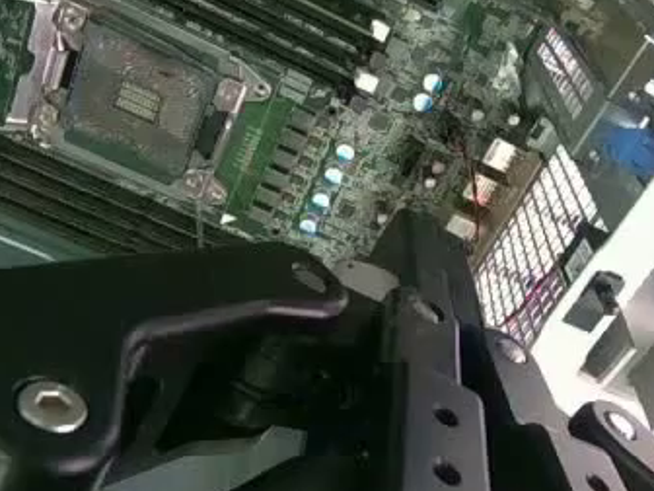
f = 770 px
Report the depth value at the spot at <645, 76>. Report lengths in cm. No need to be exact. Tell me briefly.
From the lens, the spot at <645, 76> is about 22 cm away.
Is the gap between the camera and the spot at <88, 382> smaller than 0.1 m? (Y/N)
Y
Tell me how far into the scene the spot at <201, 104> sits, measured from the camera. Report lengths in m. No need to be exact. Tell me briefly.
Measured from the camera, the spot at <201, 104> is 0.35 m away.
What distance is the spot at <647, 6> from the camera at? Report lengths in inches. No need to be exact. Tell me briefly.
From where the picture was taken, the spot at <647, 6> is about 9 in away.
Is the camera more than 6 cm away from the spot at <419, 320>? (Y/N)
Y
